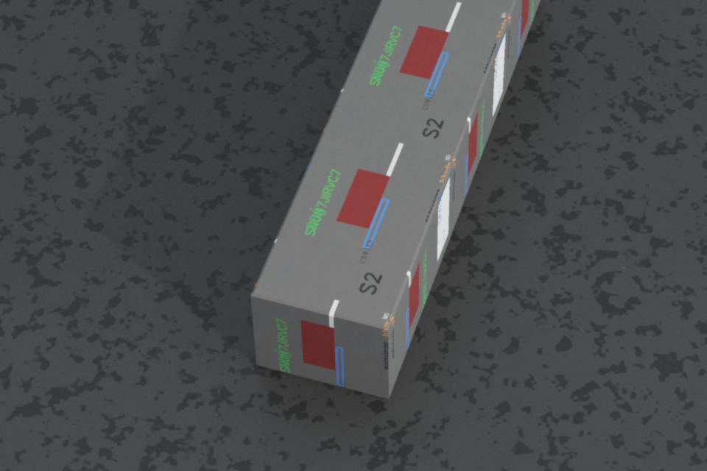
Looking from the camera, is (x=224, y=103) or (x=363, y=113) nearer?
(x=363, y=113)

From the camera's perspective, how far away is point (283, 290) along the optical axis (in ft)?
2.253

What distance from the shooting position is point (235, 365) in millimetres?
716

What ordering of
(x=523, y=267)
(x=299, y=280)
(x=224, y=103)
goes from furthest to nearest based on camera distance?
(x=224, y=103) → (x=523, y=267) → (x=299, y=280)

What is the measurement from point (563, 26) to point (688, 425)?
17.4 cm

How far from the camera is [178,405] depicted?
707mm

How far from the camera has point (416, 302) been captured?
0.713 meters

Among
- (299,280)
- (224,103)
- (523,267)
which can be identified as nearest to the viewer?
(299,280)

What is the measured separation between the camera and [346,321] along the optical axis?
0.681m

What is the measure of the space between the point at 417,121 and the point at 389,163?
2.0 centimetres

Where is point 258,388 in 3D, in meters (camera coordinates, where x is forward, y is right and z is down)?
(0.710, -0.030, 0.048)

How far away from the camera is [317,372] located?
2.320 ft

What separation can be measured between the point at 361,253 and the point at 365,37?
0.301ft

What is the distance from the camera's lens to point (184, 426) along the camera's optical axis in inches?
27.63

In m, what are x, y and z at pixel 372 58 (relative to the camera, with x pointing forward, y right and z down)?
(0.747, 0.006, -0.059)

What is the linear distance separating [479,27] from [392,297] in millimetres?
117

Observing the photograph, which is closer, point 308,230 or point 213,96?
point 308,230

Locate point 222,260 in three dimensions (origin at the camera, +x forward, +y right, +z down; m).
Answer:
(0.743, -0.043, 0.008)

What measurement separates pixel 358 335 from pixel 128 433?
0.260 ft

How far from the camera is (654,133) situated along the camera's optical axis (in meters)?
0.774

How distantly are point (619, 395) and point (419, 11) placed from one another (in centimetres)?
15.0

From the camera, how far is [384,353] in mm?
688

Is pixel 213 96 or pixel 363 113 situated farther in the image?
pixel 213 96
